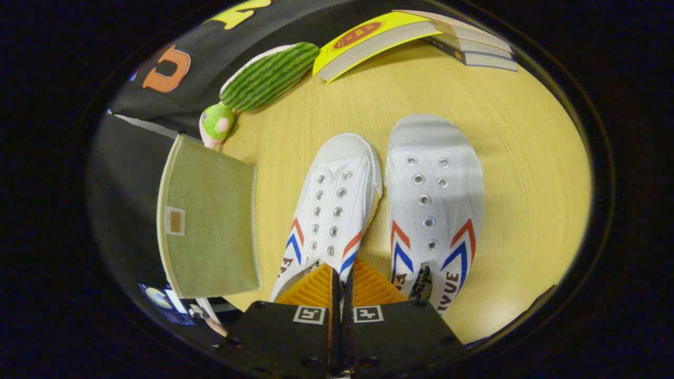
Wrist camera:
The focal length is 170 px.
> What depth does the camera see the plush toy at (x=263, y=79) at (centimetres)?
25.4 centimetres.
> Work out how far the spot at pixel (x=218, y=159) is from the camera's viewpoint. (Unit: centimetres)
21.7 centimetres.
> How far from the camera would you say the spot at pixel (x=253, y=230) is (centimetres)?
26.0 centimetres.
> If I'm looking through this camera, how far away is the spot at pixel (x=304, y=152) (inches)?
9.7 inches.
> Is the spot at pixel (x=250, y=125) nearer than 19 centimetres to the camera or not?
No.
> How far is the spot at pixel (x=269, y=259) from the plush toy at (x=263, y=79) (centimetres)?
40.6 centimetres.
